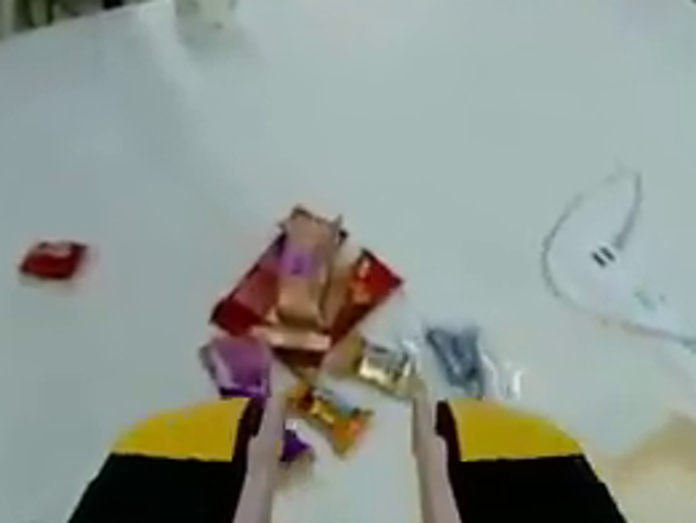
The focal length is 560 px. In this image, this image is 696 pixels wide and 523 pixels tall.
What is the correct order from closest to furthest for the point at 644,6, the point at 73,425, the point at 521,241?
the point at 73,425 → the point at 521,241 → the point at 644,6

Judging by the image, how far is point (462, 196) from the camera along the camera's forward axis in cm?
38.8

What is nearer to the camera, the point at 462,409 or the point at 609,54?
the point at 462,409

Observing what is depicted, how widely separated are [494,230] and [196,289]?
0.20 meters

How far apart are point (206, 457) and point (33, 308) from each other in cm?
26.4

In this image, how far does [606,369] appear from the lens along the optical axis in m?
0.30

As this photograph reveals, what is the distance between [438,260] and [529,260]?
60 mm

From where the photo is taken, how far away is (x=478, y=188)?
394 mm

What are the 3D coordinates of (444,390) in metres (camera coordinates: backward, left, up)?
(-0.286, -0.049, -0.068)

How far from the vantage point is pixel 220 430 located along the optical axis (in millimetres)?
99

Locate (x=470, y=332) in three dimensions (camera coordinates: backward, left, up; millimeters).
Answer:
(-301, -66, -40)

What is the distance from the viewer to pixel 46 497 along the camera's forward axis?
0.765 feet

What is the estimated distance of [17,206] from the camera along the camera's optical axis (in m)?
0.35

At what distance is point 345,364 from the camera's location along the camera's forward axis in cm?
29.5

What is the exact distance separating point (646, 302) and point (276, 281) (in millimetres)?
235

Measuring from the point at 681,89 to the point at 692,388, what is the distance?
0.37 meters

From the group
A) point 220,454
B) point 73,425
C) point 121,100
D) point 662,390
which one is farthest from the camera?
point 121,100

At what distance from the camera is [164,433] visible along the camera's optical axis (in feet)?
0.32

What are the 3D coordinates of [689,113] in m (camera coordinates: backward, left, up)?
(-0.482, -0.346, 0.133)

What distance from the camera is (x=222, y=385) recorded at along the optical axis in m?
0.27

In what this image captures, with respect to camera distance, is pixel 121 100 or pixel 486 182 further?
pixel 121 100

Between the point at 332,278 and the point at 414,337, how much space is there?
0.182ft

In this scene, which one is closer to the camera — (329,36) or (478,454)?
(478,454)
